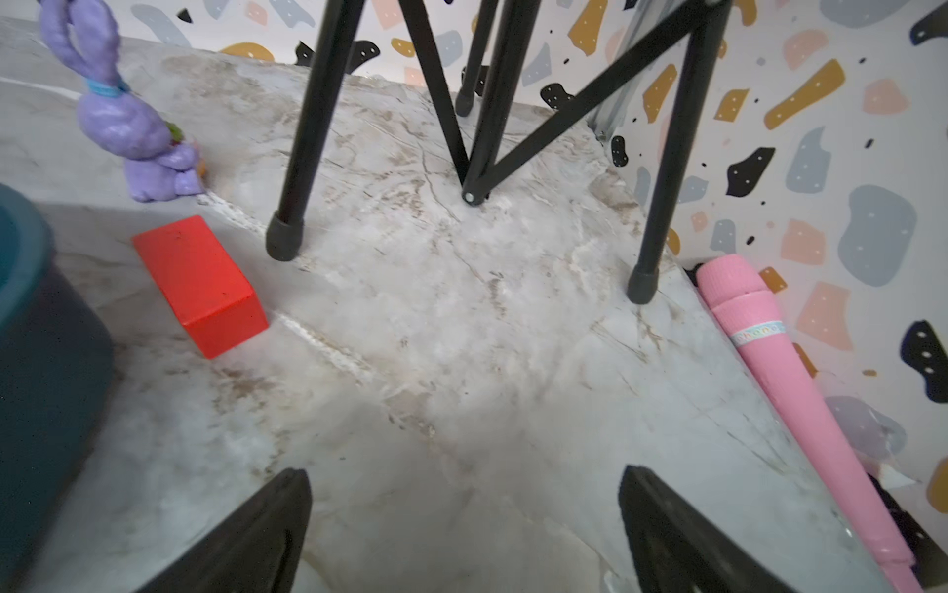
**Question:** How long do you think the red block at (209,293) is?
(A) 2.0 centimetres
(B) 3.5 centimetres
(C) 6.2 centimetres
**Answer:** C

**Question:** What's the distance to the red block at (209,293) from the camera position?
(A) 14.2 centimetres
(B) 60.9 centimetres
(C) 23.1 centimetres
(D) 37.5 centimetres
**Answer:** A

**Question:** What's the depth to the purple rabbit at (120,122)?
(A) 32.5 centimetres
(B) 8.4 centimetres
(C) 16.5 centimetres
**Answer:** C

**Question:** Report the point-to-point distance between the purple rabbit at (120,122) and the red block at (209,293).
(A) 26.4 centimetres
(B) 10.4 centimetres
(C) 16.6 centimetres
**Answer:** B

